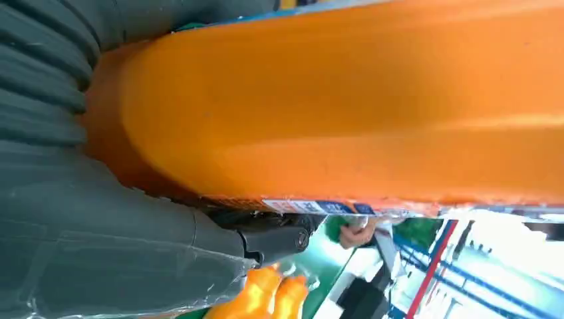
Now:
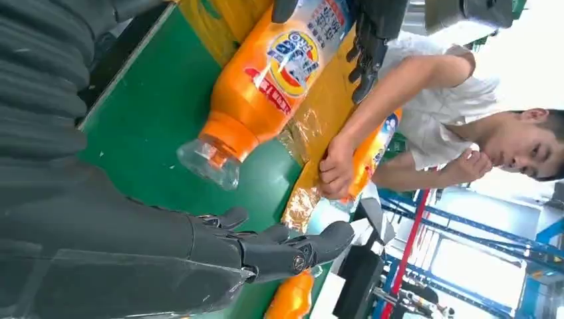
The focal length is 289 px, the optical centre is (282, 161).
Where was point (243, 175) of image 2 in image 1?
hidden
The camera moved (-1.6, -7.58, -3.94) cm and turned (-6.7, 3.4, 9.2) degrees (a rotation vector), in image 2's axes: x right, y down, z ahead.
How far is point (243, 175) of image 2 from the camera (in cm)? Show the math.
Same point in image 1: hidden, so can't triangulate
Depth ≈ 37.1 cm
